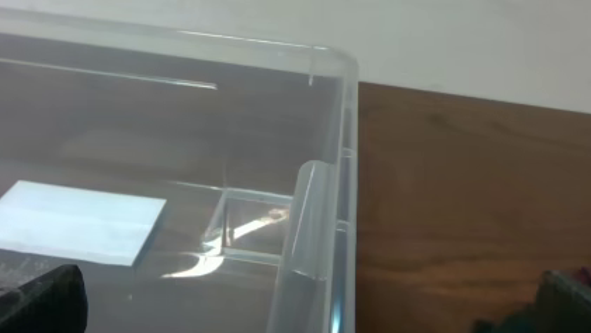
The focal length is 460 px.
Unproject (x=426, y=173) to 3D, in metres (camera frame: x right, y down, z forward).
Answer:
(0.128, 0.007, 0.445)

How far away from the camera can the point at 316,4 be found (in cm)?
55.9

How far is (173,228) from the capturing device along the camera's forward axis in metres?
0.34

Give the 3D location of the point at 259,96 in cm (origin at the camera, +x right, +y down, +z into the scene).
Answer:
(-2.8, -5.5, 35.6)

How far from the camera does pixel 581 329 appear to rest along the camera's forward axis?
0.08 metres

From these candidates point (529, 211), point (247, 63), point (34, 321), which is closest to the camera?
point (34, 321)

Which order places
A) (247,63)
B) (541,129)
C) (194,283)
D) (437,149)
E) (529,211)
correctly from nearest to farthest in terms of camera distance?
1. (194,283)
2. (247,63)
3. (529,211)
4. (437,149)
5. (541,129)

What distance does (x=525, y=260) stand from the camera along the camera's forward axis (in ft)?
1.17

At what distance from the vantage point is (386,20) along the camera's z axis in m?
0.56

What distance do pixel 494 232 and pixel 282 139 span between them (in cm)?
19.4

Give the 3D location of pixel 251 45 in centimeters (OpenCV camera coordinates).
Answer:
(-3.3, -9.2, 34.2)

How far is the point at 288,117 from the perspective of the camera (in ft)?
1.18

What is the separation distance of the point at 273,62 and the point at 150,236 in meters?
0.16

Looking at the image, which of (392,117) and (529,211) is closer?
(529,211)

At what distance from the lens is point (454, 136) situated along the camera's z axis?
51.0cm

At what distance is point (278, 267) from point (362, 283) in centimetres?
6.1

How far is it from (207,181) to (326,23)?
29.1cm

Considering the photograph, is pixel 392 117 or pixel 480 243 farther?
pixel 392 117

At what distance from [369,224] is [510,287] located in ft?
0.37

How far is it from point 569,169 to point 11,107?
21.19 inches

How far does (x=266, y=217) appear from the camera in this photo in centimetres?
36.2

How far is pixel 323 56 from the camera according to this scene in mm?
342

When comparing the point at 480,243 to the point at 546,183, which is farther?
the point at 546,183
